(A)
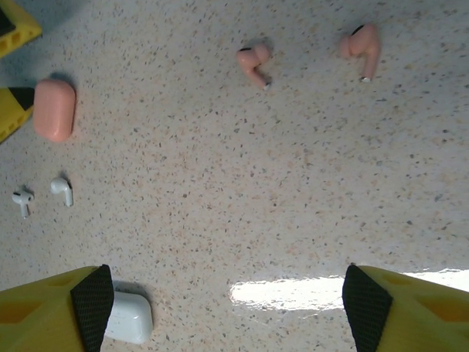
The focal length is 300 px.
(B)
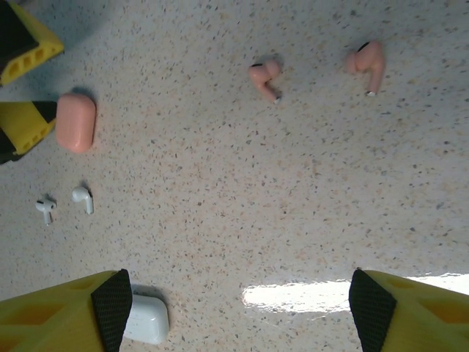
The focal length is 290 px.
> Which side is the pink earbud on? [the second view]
right
